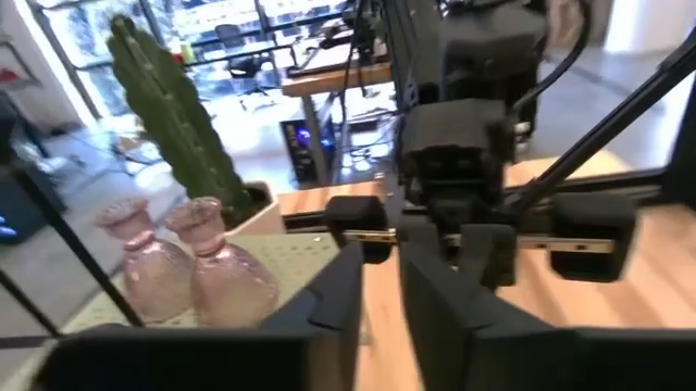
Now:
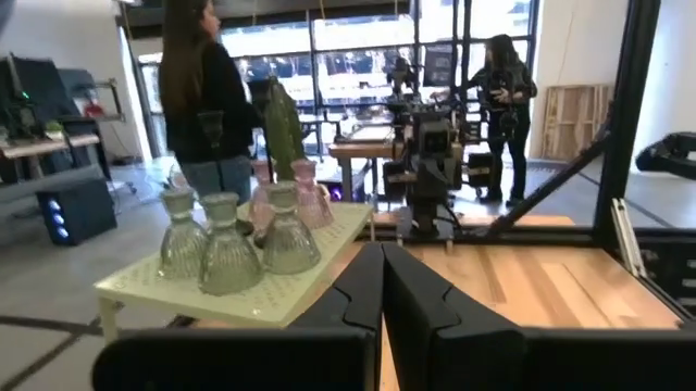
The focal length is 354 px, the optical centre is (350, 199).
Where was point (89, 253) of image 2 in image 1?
[44, 248]
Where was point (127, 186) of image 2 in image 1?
[71, 160]
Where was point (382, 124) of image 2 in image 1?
[340, 42]
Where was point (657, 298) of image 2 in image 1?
out of view
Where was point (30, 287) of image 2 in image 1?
out of view
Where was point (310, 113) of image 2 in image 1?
[260, 39]
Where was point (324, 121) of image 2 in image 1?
[275, 47]
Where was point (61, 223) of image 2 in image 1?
[2, 222]
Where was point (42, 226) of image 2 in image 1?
out of view
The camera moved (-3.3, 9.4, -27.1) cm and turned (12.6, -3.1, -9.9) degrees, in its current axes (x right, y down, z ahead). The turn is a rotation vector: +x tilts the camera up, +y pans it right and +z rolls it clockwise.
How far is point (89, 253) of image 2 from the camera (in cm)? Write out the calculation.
Match in image 1: (44, 248)
Lens distortion: small
With the camera's turn undone = (44, 248) rotated by (-12.6, 3.1, 9.9) degrees = (55, 274)
Disparity in x = 55 - 89 = -34 px
Pixels from centre = 55 - 350 = -295 px
Depth = (focal length * move right - pixels from centre * move ahead) / disparity = (354 * (-3.3) - (-295) * (-27.1)) / (-34) = (-1168.2 - 7994.5) / (-34) = -9162.7 / (-34) = 269.5 cm
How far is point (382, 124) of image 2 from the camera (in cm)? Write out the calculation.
Match in image 1: (340, 42)
Lens distortion: small
With the camera's turn undone = (340, 42) rotated by (-12.6, 3.1, 9.9) degrees = (378, 130)
Disparity in y = 130 - 124 = 6 px, too small to triangulate
Estimated depth: about 253.7 cm
